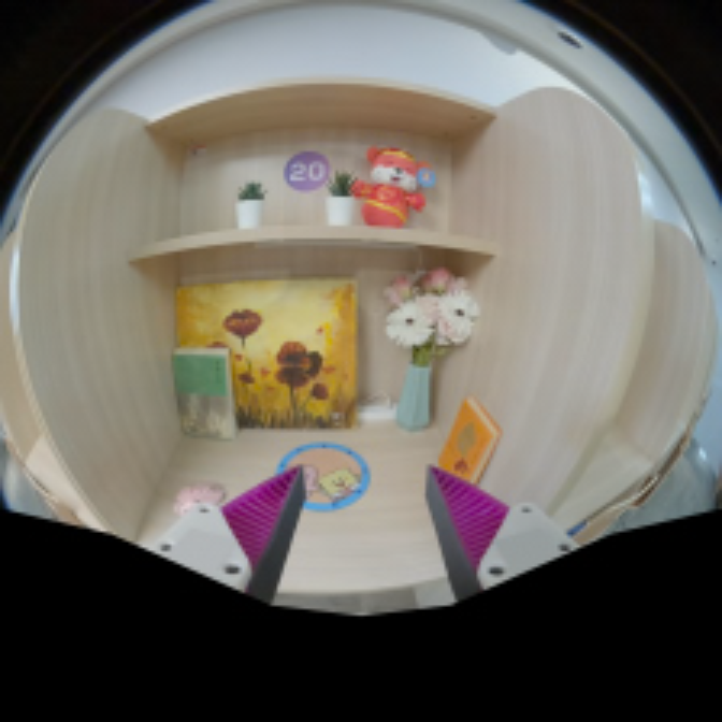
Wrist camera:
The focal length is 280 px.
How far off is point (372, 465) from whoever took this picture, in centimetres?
64.8 cm
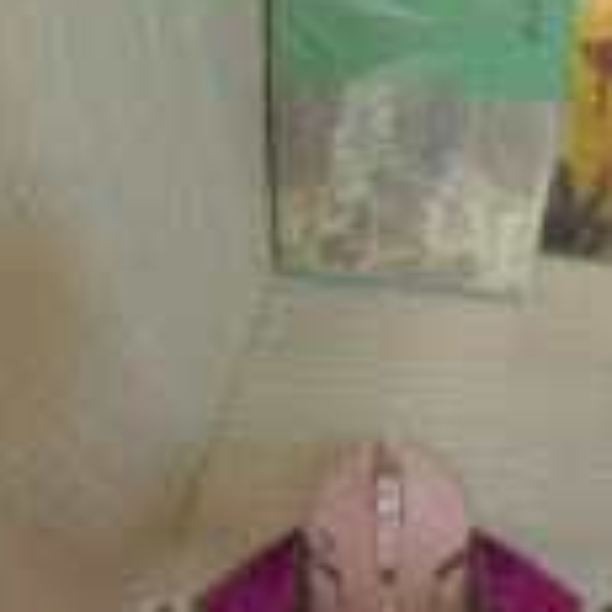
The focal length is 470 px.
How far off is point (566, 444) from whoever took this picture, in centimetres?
20.2 cm
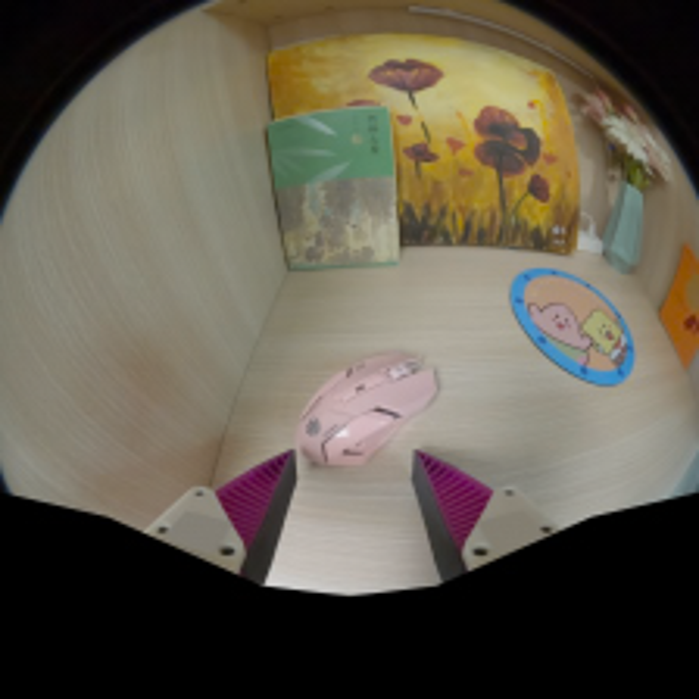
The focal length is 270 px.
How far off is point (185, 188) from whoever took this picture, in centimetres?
16.7 cm
